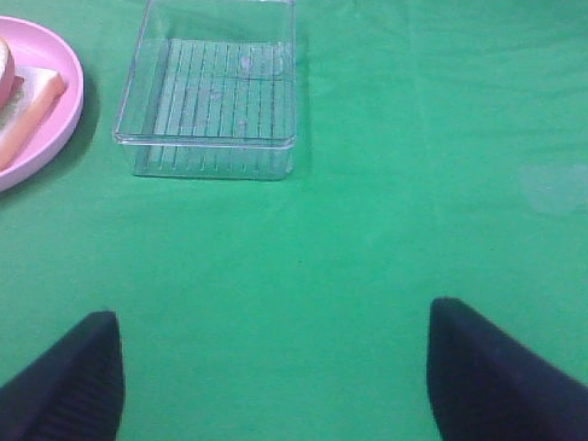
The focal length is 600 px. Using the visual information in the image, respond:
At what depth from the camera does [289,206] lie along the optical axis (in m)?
0.447

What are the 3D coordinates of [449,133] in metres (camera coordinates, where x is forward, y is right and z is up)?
(0.503, 0.129, 0.072)

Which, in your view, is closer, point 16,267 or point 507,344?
point 507,344

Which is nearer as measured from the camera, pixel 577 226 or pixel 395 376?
pixel 395 376

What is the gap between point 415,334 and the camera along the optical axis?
1.281ft

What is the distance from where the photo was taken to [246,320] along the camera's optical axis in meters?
0.389

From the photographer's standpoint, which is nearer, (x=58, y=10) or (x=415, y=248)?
(x=415, y=248)

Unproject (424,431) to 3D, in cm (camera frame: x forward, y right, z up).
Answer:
(35.4, 7.3, -11.9)

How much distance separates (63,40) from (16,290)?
0.269 metres

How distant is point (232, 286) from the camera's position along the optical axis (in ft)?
1.320

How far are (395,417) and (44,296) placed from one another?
232 millimetres

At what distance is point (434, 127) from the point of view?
1.661ft

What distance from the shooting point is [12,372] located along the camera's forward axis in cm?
35.9

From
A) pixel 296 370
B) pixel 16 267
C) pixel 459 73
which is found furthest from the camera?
pixel 459 73

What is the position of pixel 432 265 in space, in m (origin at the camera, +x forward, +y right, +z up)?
(0.423, 0.095, -0.030)

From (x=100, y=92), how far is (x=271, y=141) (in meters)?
0.179

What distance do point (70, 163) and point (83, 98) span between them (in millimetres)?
57

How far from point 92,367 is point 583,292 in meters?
0.391

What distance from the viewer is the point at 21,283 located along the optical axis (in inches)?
15.55

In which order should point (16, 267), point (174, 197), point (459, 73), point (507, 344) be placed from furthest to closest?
point (459, 73) → point (174, 197) → point (16, 267) → point (507, 344)

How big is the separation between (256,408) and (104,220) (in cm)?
17.4

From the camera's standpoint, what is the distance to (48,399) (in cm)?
8.4

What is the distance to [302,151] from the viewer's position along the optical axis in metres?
0.482
